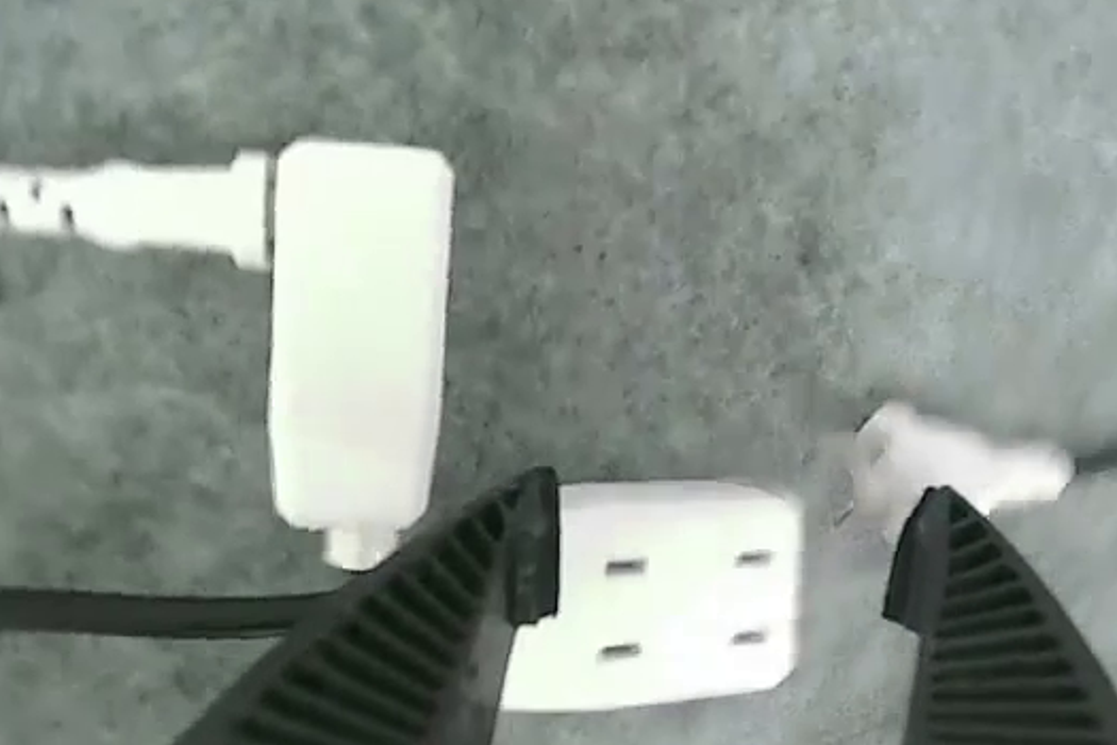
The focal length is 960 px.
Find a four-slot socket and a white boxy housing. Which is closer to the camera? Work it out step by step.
Four-slot socket: at (671, 605), depth ≈ 15.7 cm
White boxy housing: at (362, 339), depth ≈ 12.9 cm
Depths: 12.9 < 15.7
Answer: white boxy housing
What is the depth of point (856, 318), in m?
0.179
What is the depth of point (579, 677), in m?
0.154
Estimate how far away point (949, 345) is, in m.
0.185
